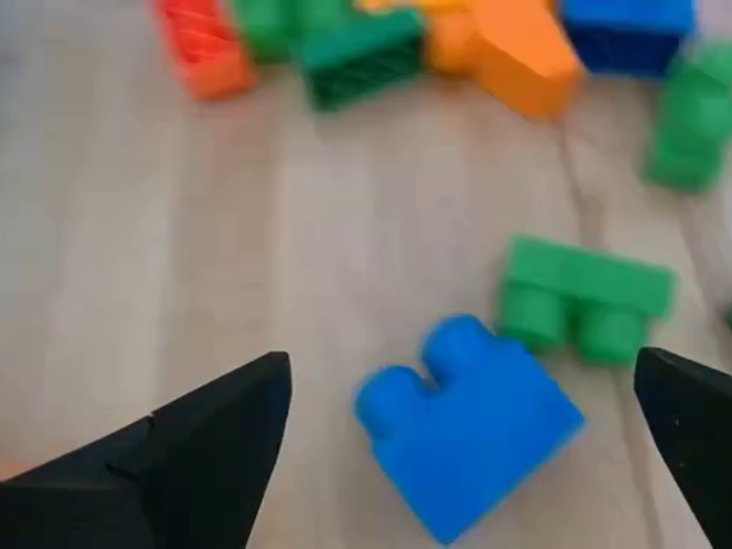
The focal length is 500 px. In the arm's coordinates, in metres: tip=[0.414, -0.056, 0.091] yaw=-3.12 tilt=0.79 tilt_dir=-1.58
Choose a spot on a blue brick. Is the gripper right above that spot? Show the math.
Blue brick: at (467, 421)
Going straight down, the gripper lands at: (440, 415)
Offset right in the picture ~ 0.009 m
Offset up in the picture ~ -0.002 m
Picture right, in the arm's axes = (cos(yaw), sin(yaw)) = (cos(-3.12), sin(-3.12)) = (-1.000, -0.022)
Picture up, in the arm's axes = (-sin(yaw), cos(yaw)) = (0.022, -1.000)
Move = offset right * picture right + offset up * picture up = 0.009 * (-1.000, -0.022) + (-0.002) * (0.022, -1.000) = (-0.009, 0.002) m
New position = tip + move = (0.414, -0.056) + (-0.009, 0.002) = (0.405, -0.054) m
Distance to move = sqrt((-0.009)**2 + 0.002**2) = 0.009 m
Lined up (within 0.02 m)? 0.009 < 0.02, so yes
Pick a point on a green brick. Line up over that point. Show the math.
Green brick: at (584, 293)
Going straight down, the gripper lands at: (440, 415)
Offset right in the picture ~ 0.054 m
Offset up in the picture ~ 0.043 m
Picture right, in the arm's axes = (cos(yaw), sin(yaw)) = (cos(-3.12), sin(-3.12)) = (-1.000, -0.022)
Picture up, in the arm's axes = (-sin(yaw), cos(yaw)) = (0.022, -1.000)
Move = offset right * picture right + offset up * picture up = 0.054 * (-1.000, -0.022) + 0.043 * (0.022, -1.000) = (-0.053, -0.044) m
New position = tip + move = (0.414, -0.056) + (-0.053, -0.044) = (0.361, -0.100) m
Distance to move = sqrt((-0.053)**2 + (-0.044)**2) = 0.069 m
Lined up already (within 0.02 m)? 0.069 >= 0.02, so no
